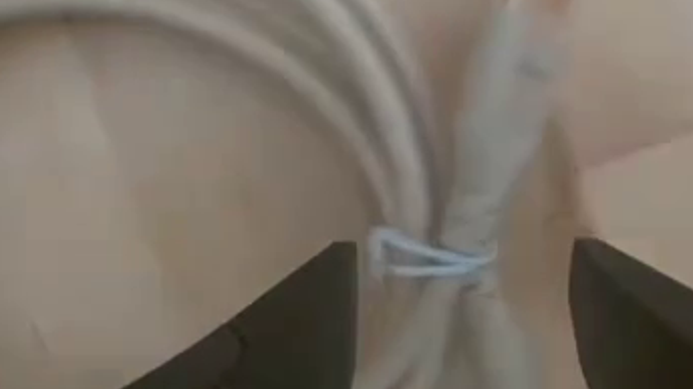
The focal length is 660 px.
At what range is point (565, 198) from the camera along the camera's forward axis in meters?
0.147

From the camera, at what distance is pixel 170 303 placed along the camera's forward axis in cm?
15.4

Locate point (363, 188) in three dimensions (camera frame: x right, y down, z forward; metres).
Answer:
(0.004, -0.001, 0.148)

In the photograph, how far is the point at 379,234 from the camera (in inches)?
5.40

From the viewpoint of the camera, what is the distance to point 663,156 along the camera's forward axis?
14.5 cm

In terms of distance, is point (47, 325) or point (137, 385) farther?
point (47, 325)

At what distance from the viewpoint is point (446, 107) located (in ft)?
0.474

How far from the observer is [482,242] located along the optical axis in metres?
0.130

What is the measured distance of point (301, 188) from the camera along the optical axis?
0.149m

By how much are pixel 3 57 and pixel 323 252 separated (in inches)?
3.66

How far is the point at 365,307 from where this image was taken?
14.9 cm

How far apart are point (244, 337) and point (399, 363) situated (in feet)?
0.251

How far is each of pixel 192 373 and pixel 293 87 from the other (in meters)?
0.090

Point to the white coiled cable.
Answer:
[73,113]

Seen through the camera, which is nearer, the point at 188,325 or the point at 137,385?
the point at 137,385

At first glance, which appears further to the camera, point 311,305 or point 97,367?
point 97,367

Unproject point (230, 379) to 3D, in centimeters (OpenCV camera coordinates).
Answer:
(-1.0, 1.7, 6.3)
